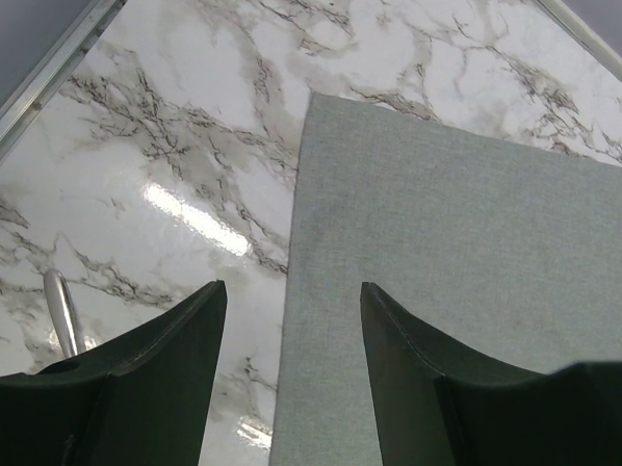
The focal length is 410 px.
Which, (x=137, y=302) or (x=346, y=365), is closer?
(x=137, y=302)

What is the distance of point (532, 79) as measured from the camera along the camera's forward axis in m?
0.45

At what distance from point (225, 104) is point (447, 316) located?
29.2 centimetres

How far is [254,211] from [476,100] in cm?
26.5

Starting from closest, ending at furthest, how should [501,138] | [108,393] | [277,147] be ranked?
[108,393], [277,147], [501,138]

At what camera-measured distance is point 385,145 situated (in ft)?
1.31

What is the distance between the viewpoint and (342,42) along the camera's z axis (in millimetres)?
394

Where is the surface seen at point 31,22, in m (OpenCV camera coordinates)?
(-0.213, -0.161, 0.310)

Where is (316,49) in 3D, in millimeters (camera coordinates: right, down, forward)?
(5, -173, 386)

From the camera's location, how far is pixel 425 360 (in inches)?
3.11

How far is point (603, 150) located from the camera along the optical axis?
0.47 meters

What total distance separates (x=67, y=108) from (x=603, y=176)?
555mm

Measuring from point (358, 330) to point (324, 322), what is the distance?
3.4 centimetres

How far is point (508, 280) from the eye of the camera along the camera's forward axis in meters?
0.42

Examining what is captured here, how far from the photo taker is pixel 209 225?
35.0cm

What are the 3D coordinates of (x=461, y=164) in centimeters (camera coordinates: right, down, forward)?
(15.4, -7.0, 41.9)

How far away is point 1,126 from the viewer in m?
0.32

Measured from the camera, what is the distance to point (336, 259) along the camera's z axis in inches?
14.86

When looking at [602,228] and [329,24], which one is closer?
[329,24]

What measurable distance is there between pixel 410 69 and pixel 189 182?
245mm

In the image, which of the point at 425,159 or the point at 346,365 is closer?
the point at 346,365

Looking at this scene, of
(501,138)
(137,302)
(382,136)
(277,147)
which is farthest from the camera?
(501,138)

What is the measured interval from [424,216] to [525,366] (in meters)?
0.20
